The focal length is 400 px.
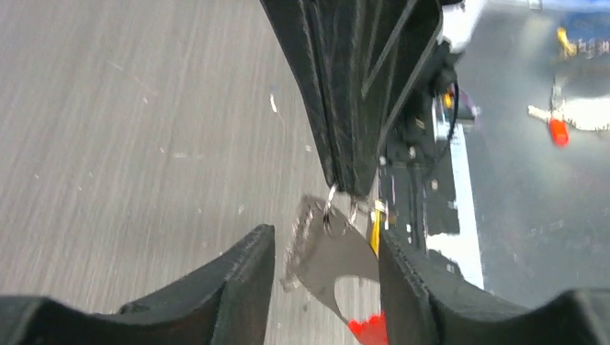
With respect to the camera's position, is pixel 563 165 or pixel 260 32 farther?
pixel 260 32

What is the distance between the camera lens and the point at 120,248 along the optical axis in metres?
0.481

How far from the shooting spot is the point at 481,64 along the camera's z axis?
0.633m

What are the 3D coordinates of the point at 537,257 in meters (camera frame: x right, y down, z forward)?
(0.300, 0.109, 0.487)

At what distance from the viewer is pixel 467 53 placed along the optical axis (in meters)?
0.643

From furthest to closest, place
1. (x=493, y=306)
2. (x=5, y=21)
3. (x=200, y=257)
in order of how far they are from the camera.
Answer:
(x=5, y=21)
(x=200, y=257)
(x=493, y=306)

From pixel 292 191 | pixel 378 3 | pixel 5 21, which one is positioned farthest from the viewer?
pixel 5 21

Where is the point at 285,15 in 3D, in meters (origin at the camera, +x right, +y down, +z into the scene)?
(-0.006, -0.049, 0.125)

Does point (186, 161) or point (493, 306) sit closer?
point (493, 306)

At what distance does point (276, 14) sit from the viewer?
0.126m

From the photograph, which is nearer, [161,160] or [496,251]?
[496,251]

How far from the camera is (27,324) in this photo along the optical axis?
35 mm

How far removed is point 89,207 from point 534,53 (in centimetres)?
71.2

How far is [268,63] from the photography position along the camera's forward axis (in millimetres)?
617

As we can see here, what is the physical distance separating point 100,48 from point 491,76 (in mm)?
607

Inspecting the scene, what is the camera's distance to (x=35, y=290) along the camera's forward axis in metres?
0.457

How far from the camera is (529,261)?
484 millimetres

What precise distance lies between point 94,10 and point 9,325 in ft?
2.429

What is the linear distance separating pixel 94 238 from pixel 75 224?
30 mm

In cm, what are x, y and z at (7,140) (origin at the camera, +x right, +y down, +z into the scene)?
(-38.6, -4.1, 54.1)

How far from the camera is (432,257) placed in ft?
1.587

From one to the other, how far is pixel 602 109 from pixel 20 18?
914 mm

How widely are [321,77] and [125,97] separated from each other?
524 mm
